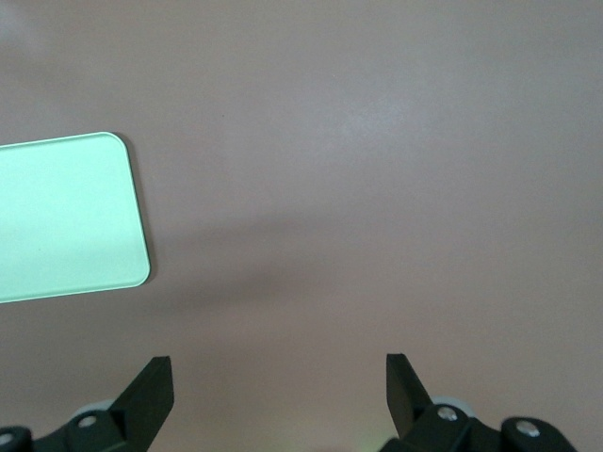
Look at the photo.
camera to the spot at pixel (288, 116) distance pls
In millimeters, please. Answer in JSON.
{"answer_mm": 594}
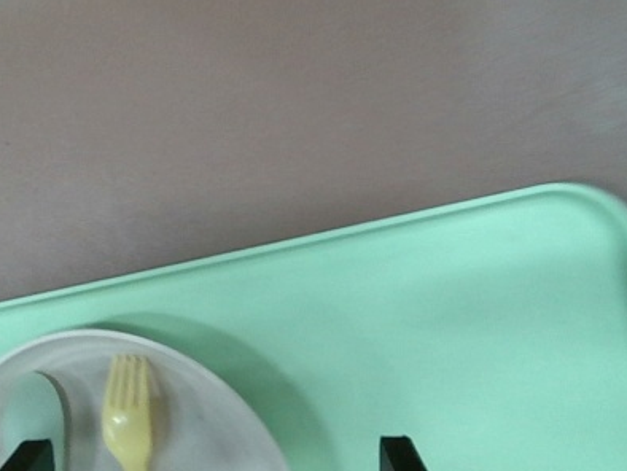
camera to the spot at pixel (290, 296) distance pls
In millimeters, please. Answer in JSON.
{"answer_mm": 297}
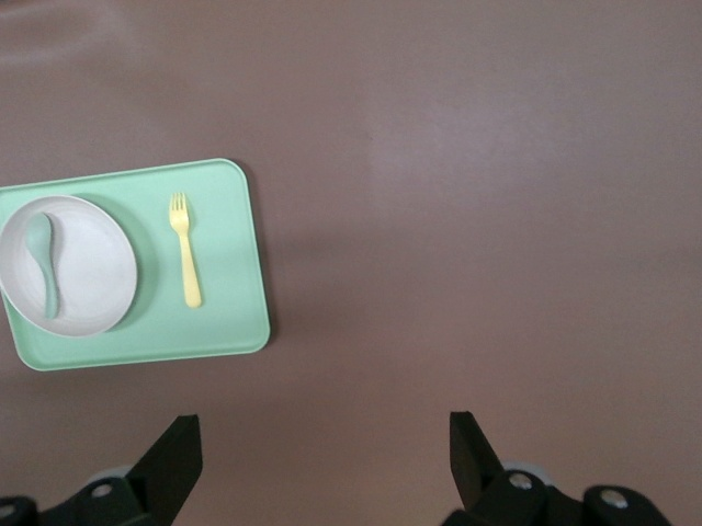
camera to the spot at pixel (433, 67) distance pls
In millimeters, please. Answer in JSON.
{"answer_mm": 517}
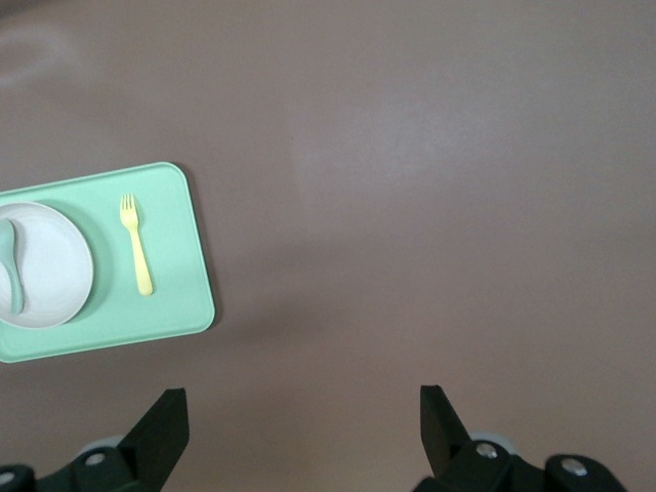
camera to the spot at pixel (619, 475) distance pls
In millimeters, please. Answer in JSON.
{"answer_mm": 637}
